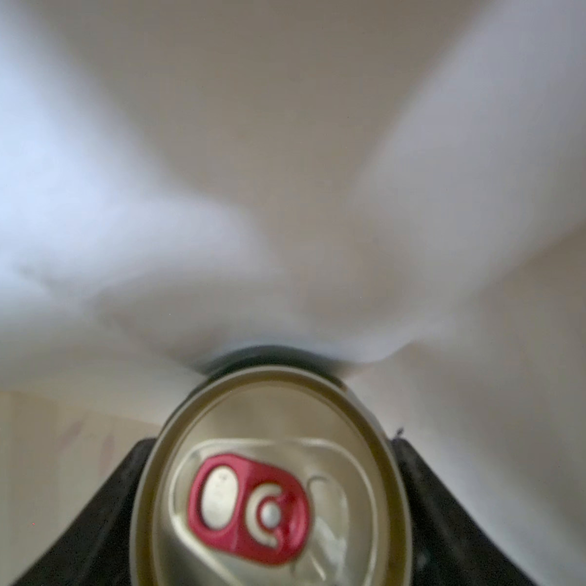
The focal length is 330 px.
- how much distance between gripper fingers and the round tin @ (270, 497)
Reply in plain English.
- The round tin @ (270, 497) lies roughly 0.8 in from the fingertips.
